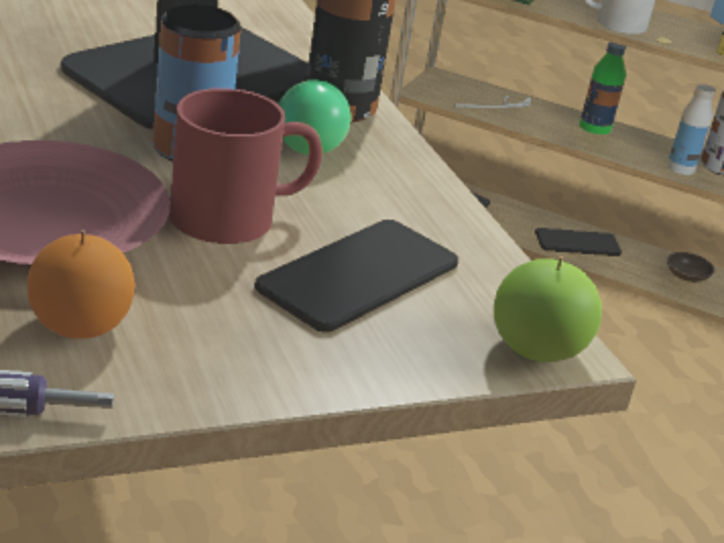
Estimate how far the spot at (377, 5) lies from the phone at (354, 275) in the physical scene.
roughly 295 millimeters
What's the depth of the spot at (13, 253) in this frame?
934 millimeters.
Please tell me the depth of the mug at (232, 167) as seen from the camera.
Estimated at 960 millimeters.
